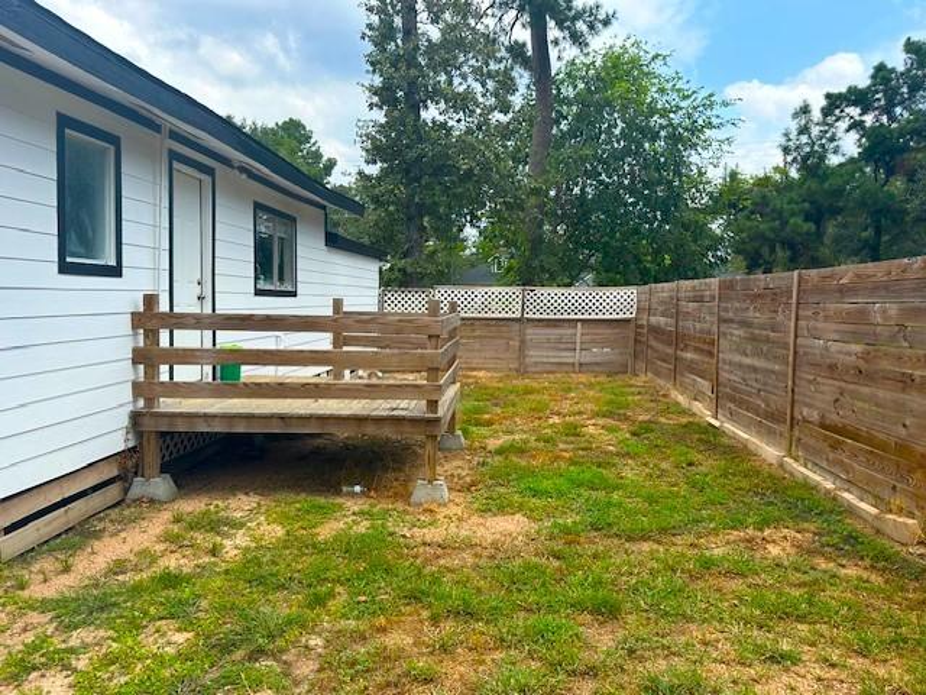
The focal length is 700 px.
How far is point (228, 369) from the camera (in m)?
6.406
